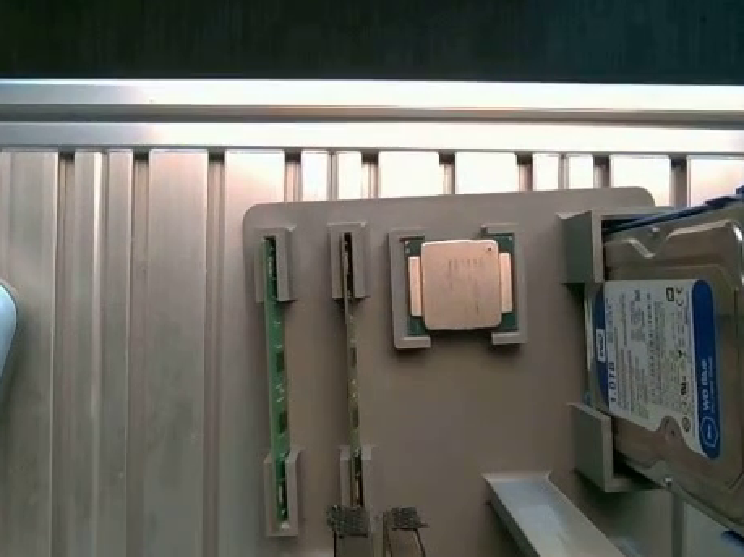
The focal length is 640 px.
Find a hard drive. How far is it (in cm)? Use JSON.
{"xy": [663, 371], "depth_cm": 23.6}
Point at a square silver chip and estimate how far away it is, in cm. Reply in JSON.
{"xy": [459, 284], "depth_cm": 30.7}
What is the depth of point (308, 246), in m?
0.324
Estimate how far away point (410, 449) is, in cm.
32.0
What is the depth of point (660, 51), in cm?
119.2
